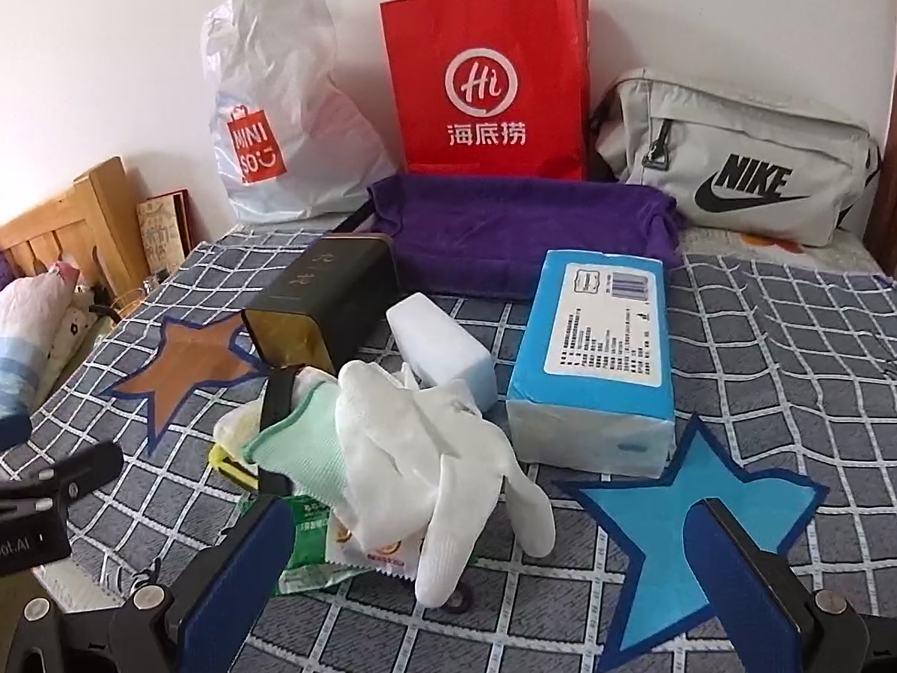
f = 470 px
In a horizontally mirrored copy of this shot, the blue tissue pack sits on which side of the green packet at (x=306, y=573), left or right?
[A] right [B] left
[B]
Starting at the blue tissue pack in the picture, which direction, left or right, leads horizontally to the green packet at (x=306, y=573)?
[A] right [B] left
[B]
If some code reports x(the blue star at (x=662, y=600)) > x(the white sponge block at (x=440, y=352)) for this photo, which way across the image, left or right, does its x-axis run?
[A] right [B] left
[A]
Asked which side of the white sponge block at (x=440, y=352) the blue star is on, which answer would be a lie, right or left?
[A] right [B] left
[B]
